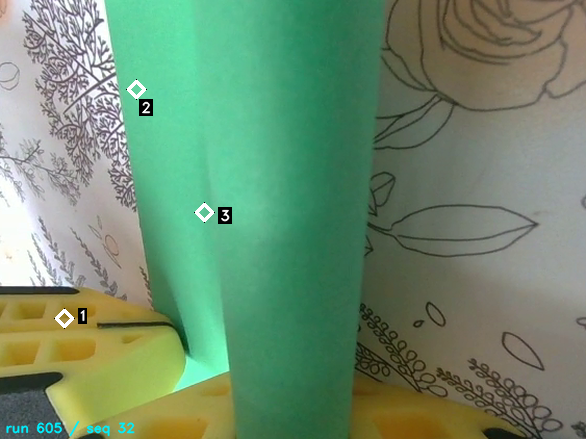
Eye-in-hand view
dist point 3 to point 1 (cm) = 5.6
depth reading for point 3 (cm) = 9.3
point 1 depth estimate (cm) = 11.2
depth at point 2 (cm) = 9.4
